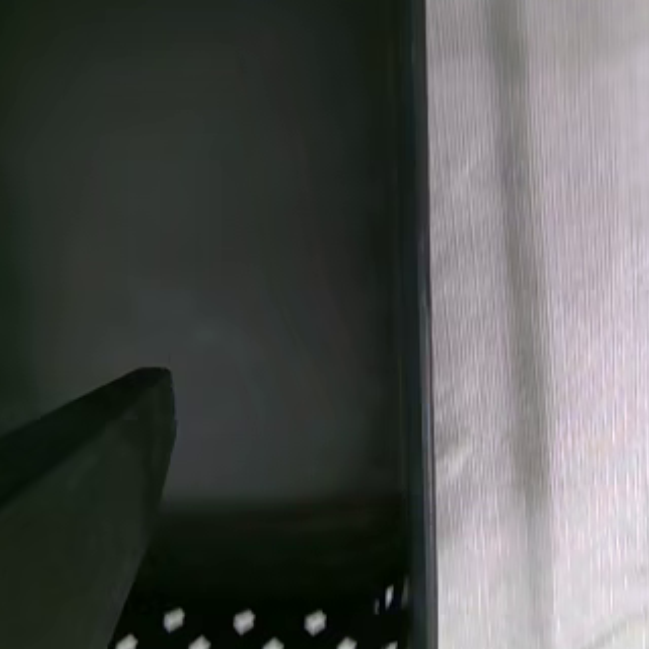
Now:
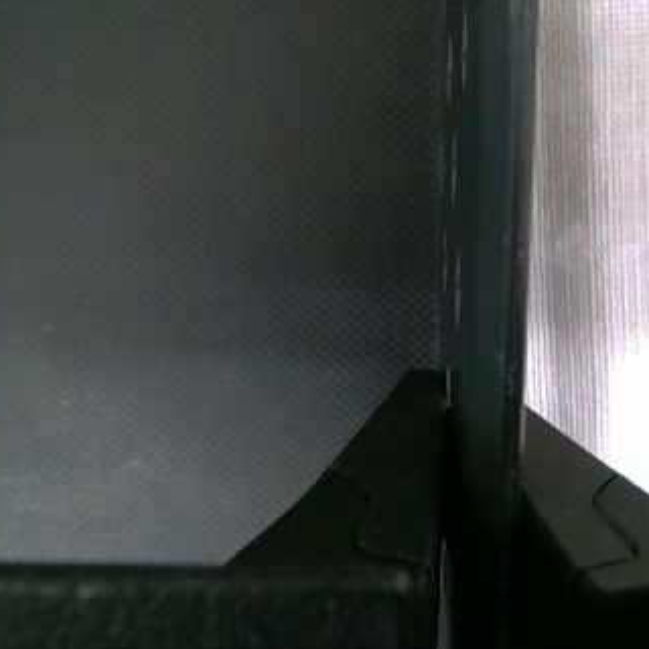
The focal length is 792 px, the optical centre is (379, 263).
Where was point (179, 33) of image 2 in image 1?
[237, 37]
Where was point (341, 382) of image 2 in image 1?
[360, 276]
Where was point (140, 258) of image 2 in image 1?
[218, 195]
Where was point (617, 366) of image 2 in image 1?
[552, 258]
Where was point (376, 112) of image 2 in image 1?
[376, 87]
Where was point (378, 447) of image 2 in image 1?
on the gripper
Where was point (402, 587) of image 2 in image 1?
on the gripper
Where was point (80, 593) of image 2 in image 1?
on the gripper
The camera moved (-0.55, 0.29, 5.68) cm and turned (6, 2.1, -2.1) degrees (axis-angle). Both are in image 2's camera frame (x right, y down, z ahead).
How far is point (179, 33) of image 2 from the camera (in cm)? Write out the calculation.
In image 1: (237, 37)
Lens distortion: small
Corrected for the turn = (237, 37) rotated by (-6, -2.1, 2.1) degrees = (217, 118)
Shift in y = 118 - 33 = 85 px
Pixels from centre = 118 - 263 = -145 px
Depth = (focal length * move down - pixels from centre * move ahead) / shift = (792 * 0.29 - (-145) * 5.68) / 85 = (229.68 - (-823.6)) / 85 = 1053.28 / 85 = 12.4 cm
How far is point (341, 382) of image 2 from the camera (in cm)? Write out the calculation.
In image 1: (360, 276)
Lens distortion: small
Corrected for the turn = (360, 276) rotated by (-6, -2.1, 2.1) degrees = (329, 358)
Shift in y = 358 - 382 = -24 px
Pixels from centre = 358 - 263 = 95 px
Depth = (focal length * move down - pixels from centre * move ahead) / shift = (792 * 0.29 - 95 * 5.68) / (-24) = (229.68 - 539.6) / (-24) = -309.92 / (-24) = 12.9 cm
